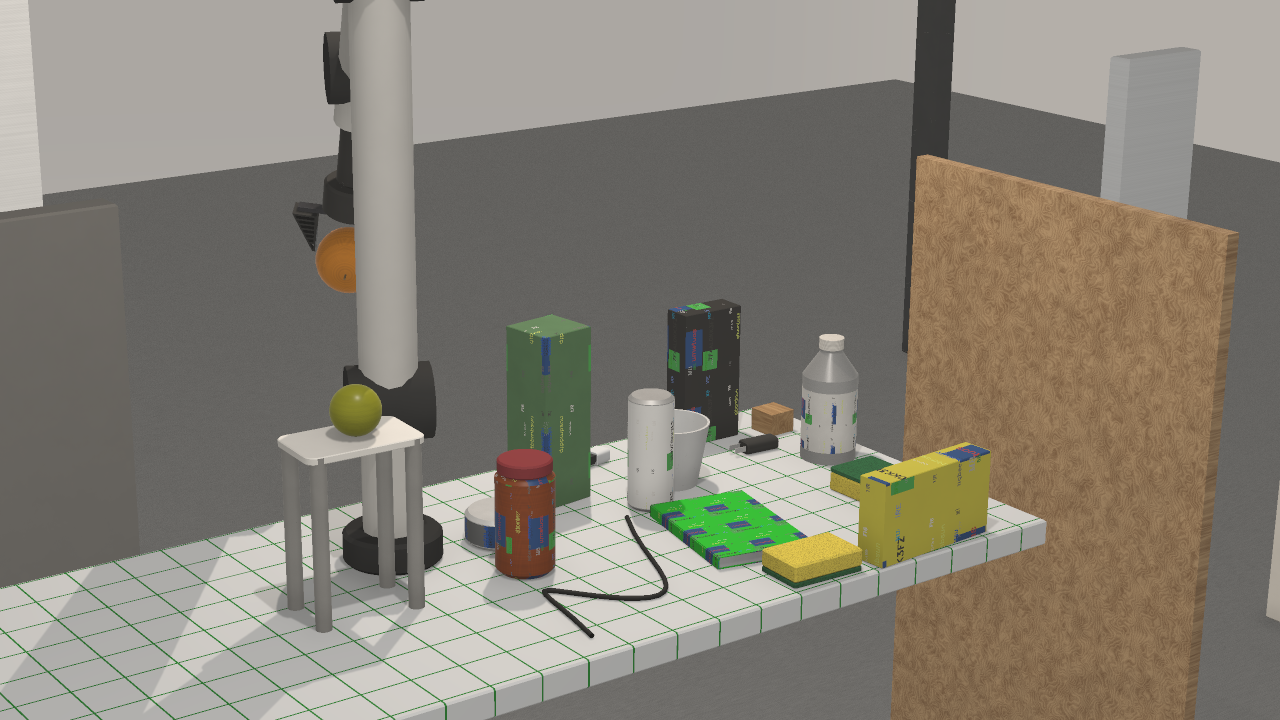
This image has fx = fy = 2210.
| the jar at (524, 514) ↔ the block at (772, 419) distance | 0.6m |
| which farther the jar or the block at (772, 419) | the block |
